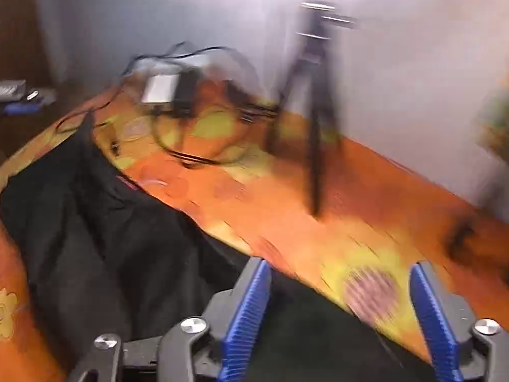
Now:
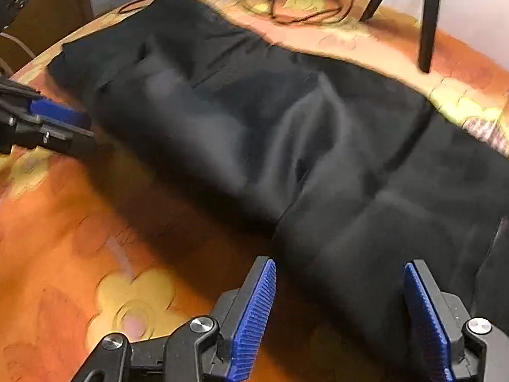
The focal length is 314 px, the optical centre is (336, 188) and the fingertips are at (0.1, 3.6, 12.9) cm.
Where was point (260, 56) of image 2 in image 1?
[151, 226]
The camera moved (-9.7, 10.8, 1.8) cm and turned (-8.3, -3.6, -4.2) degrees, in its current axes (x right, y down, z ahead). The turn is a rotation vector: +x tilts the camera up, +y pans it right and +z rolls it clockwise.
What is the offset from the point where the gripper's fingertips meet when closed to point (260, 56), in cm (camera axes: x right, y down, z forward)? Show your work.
Match in image 1: (151, 226)
Lens distortion: too large to triangulate
Depth ≈ 27.0 cm
Right of the camera ≈ -7.1 cm
Down from the camera ≈ -12.3 cm
Offset = (right, down, depth) − fingertips = (-7.1, -12.3, 27.0) − (0.1, 3.6, 12.9) = (-7.2, -15.9, 14.1) cm
Between the fingers? no
